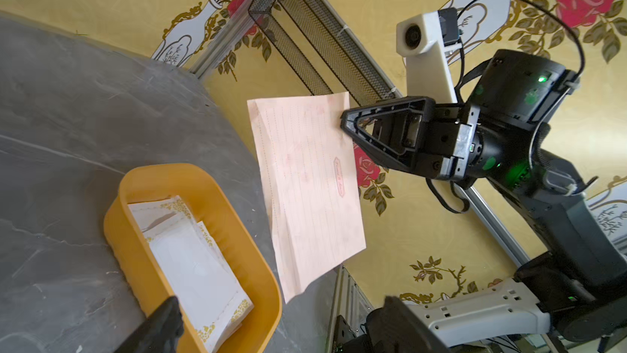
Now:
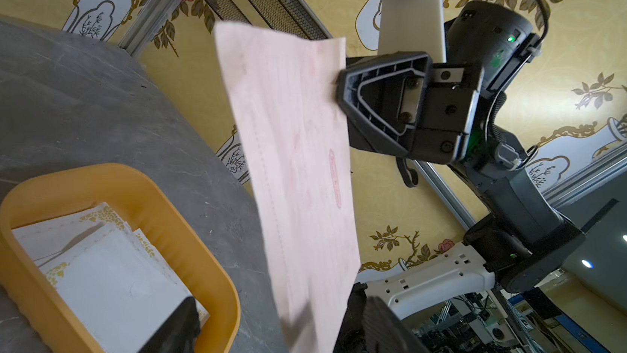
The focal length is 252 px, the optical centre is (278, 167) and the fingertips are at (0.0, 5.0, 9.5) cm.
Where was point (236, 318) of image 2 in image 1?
[277, 312]
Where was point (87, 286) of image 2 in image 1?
[164, 259]
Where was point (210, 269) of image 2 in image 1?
[257, 265]
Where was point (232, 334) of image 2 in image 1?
[272, 327]
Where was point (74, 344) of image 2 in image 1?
[160, 297]
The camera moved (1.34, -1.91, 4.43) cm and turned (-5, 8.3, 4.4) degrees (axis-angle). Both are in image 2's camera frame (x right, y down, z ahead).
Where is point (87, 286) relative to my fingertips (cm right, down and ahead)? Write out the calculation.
Match in image 1: (164, 259)
Lens distortion: small
With the camera's turn undone = (164, 259) rotated by (5, -8.3, -4.4) degrees = (128, 251)
Shift in x = 128 - 87 = 41 px
Pixels from centre = 128 - 278 = -150 px
Depth = (focal length × move right - pixels from centre × move ahead) / shift = (252 × 1.34 - (-150) × 4.43) / 41 = (337.68 - (-664.5)) / 41 = 1002.18 / 41 = 24.4 cm
Right of the camera ≈ -18.6 cm
Down from the camera ≈ 10.8 cm
Offset = (right, down, depth) - fingertips = (-18.6, 10.8, 24.4) - (0.0, 5.0, 9.5) = (-18.6, 5.8, 14.9) cm
Between the fingers? no
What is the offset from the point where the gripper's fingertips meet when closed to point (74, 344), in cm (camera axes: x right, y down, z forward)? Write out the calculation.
Match in image 1: (160, 297)
Lens distortion: small
With the camera's turn undone = (160, 297) rotated by (5, -8.3, -4.4) degrees = (129, 289)
Shift in x = 129 - 74 = 55 px
Pixels from centre = 129 - 278 = -149 px
Depth = (focal length × move right - pixels from centre × move ahead) / shift = (252 × 1.34 - (-149) × 4.43) / 55 = (337.68 - (-660.07)) / 55 = 997.75 / 55 = 18.1 cm
Right of the camera ≈ -14.7 cm
Down from the camera ≈ 12.0 cm
Offset = (right, down, depth) - fingertips = (-14.7, 12.0, 18.1) - (0.0, 5.0, 9.5) = (-14.7, 7.0, 8.6) cm
Between the fingers? no
